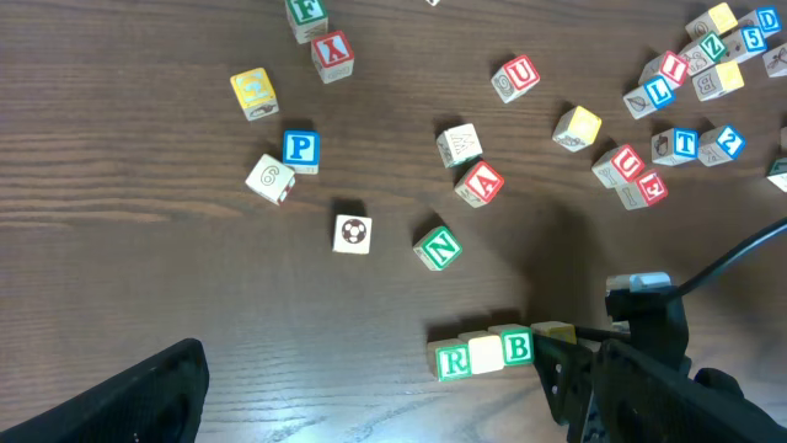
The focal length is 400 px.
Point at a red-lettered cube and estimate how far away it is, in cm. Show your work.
Pixel: (482, 182)
Edge pixels: (466, 201), (494, 170)
Span in pixels = sqrt((494 - 466)^2 + (201 - 170)^2) = 42 px
Actual span ≈ 3.9 cm
Distance = focal length * actual span / span in pixels = 400 * 3.9 / 42 = 37.1 cm
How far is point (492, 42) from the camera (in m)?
0.42
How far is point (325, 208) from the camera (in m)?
0.37
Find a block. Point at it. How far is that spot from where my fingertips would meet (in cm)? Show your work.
Where the fingertips would meet: pixel (392, 363), depth ≈ 9.5 cm
Block: pixel (252, 87), depth ≈ 33.9 cm
Forward = object depth - fingertip depth = 33.9 - 9.5 = 24.4 cm
Right of the fingertips ≈ -12.2 cm
Down from the fingertips ≈ -14.8 cm
Distance = sqrt(forward^2 + right^2 + down^2) = sqrt(24.4^2 + (-12.2)^2 + (-14.8)^2) = 31.0 cm
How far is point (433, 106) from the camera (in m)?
0.40
